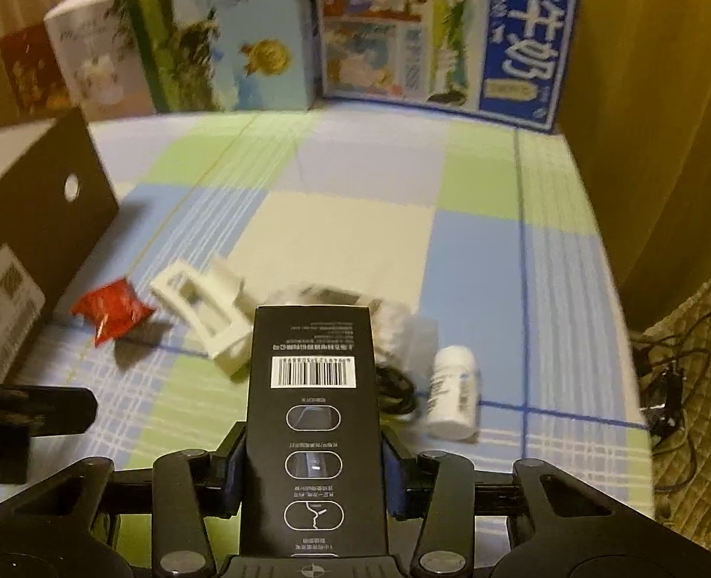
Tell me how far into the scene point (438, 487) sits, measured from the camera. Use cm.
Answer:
I'd say 8.0 cm.
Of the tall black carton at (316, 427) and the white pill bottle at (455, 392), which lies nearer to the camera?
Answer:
I'd say the tall black carton.
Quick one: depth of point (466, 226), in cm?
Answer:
Looks like 35.7 cm.
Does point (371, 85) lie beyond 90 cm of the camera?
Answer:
No
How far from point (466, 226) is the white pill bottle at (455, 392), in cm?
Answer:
Somewhere around 17.0 cm.
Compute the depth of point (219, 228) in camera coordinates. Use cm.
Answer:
Its depth is about 35.6 cm.
